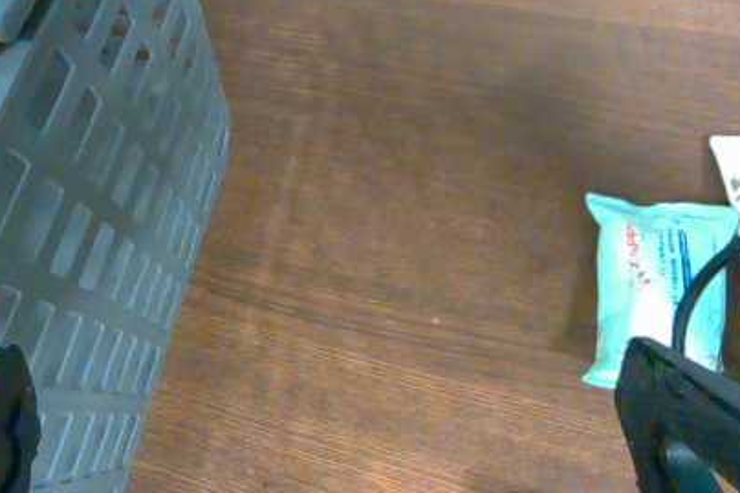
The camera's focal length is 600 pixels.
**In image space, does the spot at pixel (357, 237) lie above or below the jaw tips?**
above

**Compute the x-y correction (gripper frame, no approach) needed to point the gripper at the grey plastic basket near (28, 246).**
9.8 cm left; 3.6 cm down

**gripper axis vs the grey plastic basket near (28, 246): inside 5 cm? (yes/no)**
no

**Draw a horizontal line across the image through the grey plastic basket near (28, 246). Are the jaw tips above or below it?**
below

